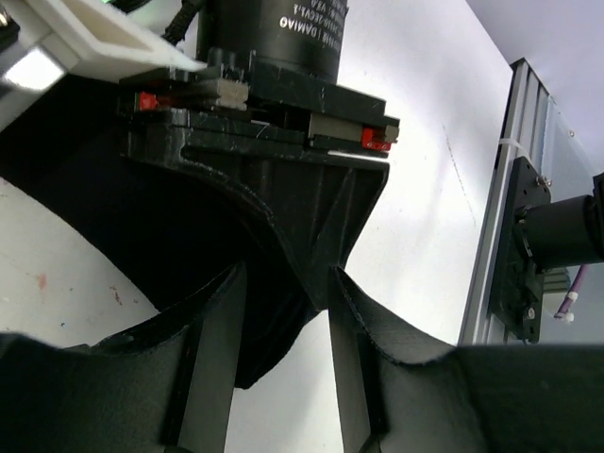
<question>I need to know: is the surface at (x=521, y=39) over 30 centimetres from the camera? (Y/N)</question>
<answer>Y</answer>
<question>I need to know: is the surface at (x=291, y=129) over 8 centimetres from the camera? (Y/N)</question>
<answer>Y</answer>
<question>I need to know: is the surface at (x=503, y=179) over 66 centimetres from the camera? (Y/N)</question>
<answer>N</answer>
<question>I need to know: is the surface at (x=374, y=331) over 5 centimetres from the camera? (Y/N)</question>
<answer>Y</answer>
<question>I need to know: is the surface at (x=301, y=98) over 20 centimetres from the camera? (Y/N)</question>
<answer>N</answer>
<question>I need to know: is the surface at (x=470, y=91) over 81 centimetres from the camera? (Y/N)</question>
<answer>N</answer>
